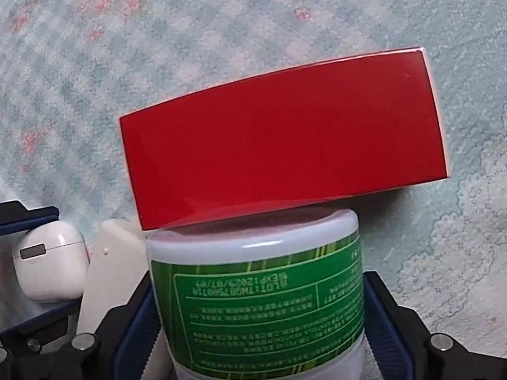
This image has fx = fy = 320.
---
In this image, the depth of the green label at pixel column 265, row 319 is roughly 73 millimeters.
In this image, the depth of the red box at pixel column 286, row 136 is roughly 92 millimeters.
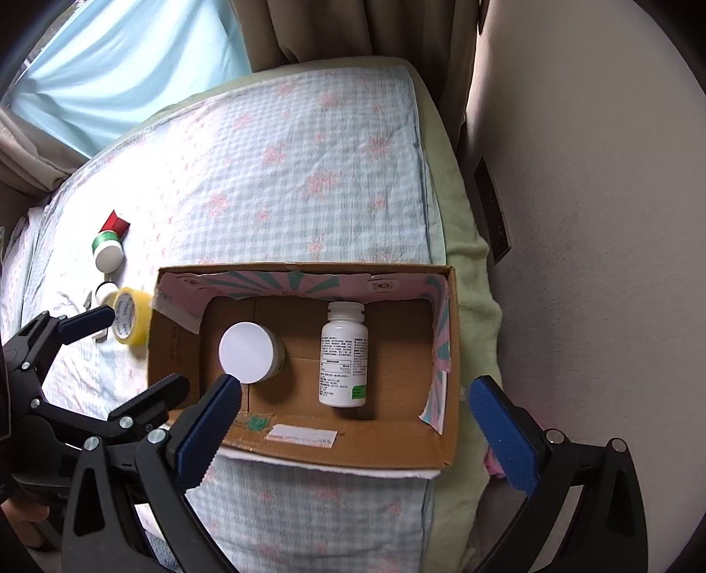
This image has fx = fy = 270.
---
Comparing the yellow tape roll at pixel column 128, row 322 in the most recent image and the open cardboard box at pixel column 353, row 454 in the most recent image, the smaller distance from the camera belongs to the open cardboard box.
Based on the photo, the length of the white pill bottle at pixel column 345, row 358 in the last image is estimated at 108 millimeters.
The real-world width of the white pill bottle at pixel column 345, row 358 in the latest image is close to 48 millimeters.
